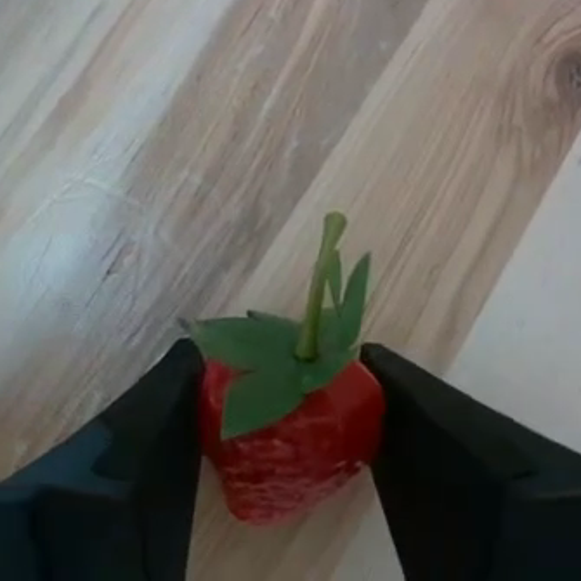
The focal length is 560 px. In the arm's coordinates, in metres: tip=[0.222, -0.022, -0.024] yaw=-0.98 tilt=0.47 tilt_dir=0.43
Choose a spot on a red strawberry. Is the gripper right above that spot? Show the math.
Red strawberry: at (290, 429)
Going straight down, the gripper lands at: (279, 372)
Gap right in the picture ≈ -0.003 m
Gap up in the picture ≈ -0.008 m
Picture right, in the arm's axes = (cos(yaw), sin(yaw)) = (cos(-0.98), sin(-0.98)) = (0.557, -0.830)
Picture up, in the arm's axes = (-sin(yaw), cos(yaw)) = (0.830, 0.557)
Move = gap right × picture right + gap up × picture up = -0.003 × (0.557, -0.830) + (-0.008) × (0.830, 0.557) = (-0.008, -0.002) m
Goal = tip + move = (0.222, -0.022) + (-0.008, -0.002) = (0.214, -0.024) m
Distance to move = √((-0.008)² + (-0.002)²) = 0.008 m
Lined up (within 0.02 m)? 0.008 < 0.02, so yes
